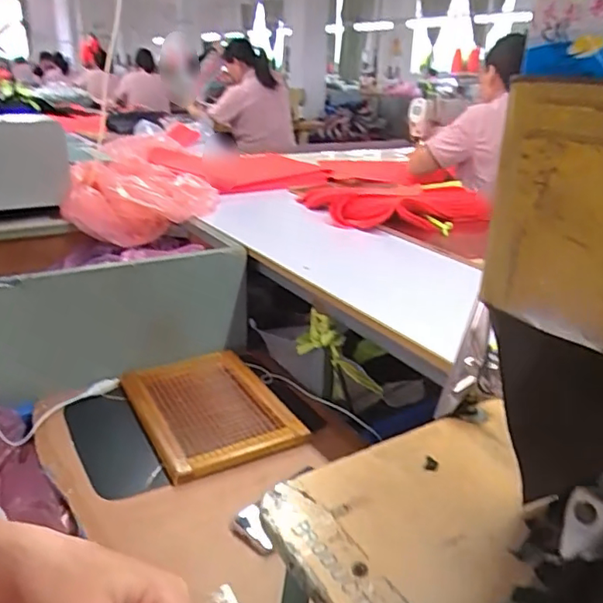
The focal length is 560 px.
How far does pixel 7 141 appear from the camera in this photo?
1.382 m

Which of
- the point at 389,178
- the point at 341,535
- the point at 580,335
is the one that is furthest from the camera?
the point at 389,178

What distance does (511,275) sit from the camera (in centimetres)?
28.0

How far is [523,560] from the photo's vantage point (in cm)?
43.1

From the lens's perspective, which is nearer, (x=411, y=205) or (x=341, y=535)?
(x=341, y=535)

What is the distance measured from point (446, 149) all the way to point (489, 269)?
1539mm

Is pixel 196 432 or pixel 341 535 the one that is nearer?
pixel 341 535

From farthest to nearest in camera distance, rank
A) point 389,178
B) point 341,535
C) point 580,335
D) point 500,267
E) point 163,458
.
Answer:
point 389,178, point 163,458, point 341,535, point 500,267, point 580,335

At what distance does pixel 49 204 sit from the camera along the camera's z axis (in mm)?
1352

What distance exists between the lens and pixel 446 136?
67.64 inches

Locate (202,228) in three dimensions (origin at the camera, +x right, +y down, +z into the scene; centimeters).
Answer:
(-22.5, -16.7, 126.8)

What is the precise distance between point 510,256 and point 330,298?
66.3 centimetres

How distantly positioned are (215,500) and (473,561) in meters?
0.471

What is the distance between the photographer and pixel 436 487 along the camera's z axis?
0.508 metres

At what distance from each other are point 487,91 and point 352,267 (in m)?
1.064

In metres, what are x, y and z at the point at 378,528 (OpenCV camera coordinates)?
(0.063, 0.186, 0.456)

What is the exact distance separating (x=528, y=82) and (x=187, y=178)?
125.8 centimetres

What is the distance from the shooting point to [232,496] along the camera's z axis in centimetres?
81.9

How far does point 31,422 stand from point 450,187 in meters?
1.084

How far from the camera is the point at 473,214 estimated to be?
137.9 centimetres

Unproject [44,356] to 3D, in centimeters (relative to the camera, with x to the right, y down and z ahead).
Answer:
(-50.2, 10.8, 108.7)

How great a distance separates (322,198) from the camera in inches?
56.95

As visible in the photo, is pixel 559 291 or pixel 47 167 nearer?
pixel 559 291
